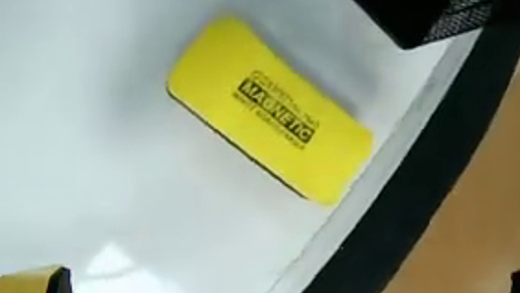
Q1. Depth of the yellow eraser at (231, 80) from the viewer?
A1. 192 mm

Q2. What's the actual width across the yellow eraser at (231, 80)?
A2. 49 mm

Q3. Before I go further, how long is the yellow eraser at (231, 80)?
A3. 110 mm

